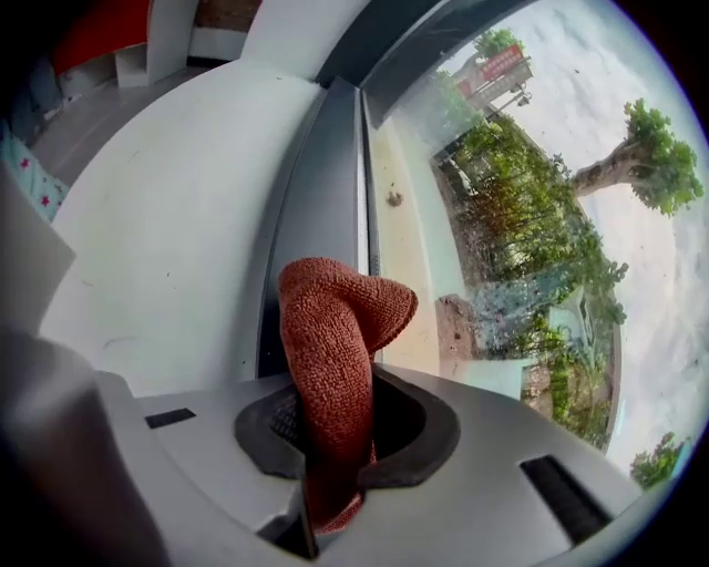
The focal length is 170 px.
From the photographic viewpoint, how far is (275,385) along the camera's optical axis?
6.9cm

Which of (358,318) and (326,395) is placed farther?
(358,318)

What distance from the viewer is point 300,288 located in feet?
0.263

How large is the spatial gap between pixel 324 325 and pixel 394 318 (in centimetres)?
4.0

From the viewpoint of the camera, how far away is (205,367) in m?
0.093

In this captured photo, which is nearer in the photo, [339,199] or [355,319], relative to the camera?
[355,319]

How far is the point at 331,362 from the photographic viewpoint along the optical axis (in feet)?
0.236

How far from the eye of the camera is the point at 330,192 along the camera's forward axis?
14.5 cm

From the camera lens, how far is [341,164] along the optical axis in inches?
6.33

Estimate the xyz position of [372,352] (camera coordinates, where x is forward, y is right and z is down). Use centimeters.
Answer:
(9.4, 1.1, 4.2)

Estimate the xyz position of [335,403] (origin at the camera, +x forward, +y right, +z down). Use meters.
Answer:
(0.067, -0.009, 0.056)

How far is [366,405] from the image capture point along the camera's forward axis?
0.070 m

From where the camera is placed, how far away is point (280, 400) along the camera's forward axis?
2.36 inches

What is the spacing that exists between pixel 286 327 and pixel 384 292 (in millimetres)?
54

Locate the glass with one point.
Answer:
(497, 222)

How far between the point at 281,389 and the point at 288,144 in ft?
0.988

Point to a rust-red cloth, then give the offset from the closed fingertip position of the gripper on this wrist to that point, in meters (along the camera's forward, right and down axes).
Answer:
(332, 343), offset (-0.032, -0.003, -0.024)

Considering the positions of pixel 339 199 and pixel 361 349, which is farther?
pixel 339 199

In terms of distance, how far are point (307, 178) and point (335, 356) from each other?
0.156 metres
